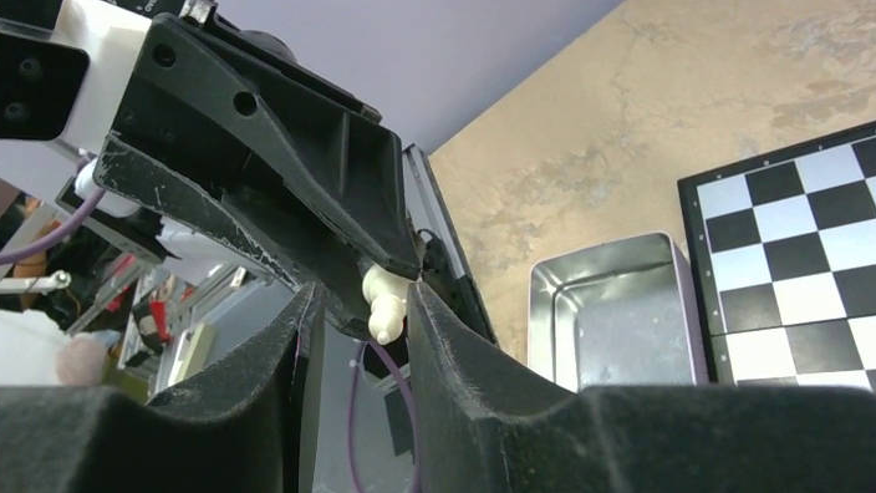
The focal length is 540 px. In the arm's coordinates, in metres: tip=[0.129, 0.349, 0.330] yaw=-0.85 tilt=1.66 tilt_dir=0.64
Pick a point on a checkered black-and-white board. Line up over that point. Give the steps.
Checkered black-and-white board: at (788, 209)
Going straight down, the gripper lands at: (385, 306)
Offset right in the picture ≈ 0.134 m
Offset up in the picture ≈ 0.183 m
Picture right, in the arm's axes = (cos(yaw), sin(yaw)) = (cos(-0.85), sin(-0.85)) = (0.660, -0.751)
Picture up, in the arm's axes = (-sin(yaw), cos(yaw)) = (0.751, 0.660)
Move = offset right * picture right + offset up * picture up = 0.134 * (0.660, -0.751) + 0.183 * (0.751, 0.660) = (0.226, 0.020) m
Target = tip + move = (0.129, 0.349) + (0.226, 0.020) = (0.355, 0.369) m
Distance to move = sqrt(0.226^2 + 0.020^2) = 0.227 m
Lined up to begin with (within 0.02 m)? 0.227 >= 0.02, so no
